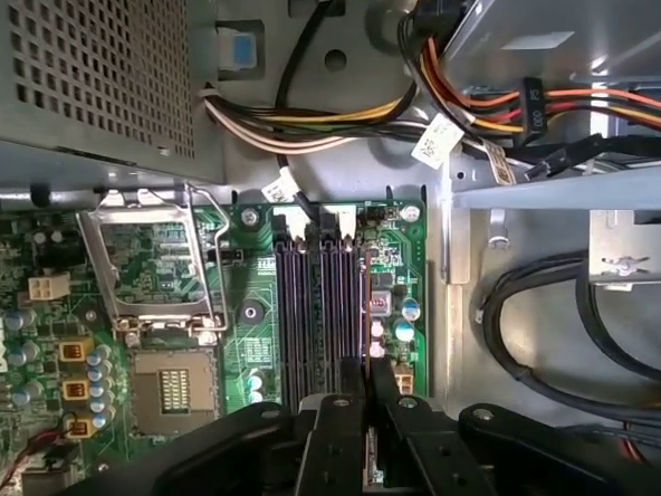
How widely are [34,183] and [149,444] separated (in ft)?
0.42

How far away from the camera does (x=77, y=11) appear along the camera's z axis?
0.09 metres

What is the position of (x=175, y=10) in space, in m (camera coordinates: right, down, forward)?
(-0.054, -0.083, 0.153)

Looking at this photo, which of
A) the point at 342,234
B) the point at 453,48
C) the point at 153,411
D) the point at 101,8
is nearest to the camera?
the point at 101,8

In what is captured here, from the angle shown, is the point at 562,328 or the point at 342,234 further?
the point at 562,328

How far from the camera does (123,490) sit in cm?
7.8

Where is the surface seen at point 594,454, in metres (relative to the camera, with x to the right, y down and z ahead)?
(0.054, 0.042, 0.089)

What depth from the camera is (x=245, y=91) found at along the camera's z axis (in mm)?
203

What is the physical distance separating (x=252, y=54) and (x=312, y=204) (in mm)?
75

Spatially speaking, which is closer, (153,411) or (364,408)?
(364,408)

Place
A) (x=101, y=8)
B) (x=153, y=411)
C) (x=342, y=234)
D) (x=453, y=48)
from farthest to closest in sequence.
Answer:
(x=153, y=411)
(x=342, y=234)
(x=453, y=48)
(x=101, y=8)

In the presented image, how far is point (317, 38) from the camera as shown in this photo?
0.20 m

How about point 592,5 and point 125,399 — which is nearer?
point 592,5

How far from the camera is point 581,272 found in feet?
0.63

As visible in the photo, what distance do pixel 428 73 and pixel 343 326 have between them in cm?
10.9

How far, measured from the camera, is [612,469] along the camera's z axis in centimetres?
8.3

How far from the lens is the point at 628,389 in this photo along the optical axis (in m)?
0.22

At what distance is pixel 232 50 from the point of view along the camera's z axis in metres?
0.20

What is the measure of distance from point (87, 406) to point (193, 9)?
7.14 inches

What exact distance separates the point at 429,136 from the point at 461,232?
54 millimetres

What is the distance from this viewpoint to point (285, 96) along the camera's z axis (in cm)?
20.1

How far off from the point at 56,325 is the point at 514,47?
0.22m

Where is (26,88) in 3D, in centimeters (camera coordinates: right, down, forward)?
(-5.3, -2.8, 7.6)
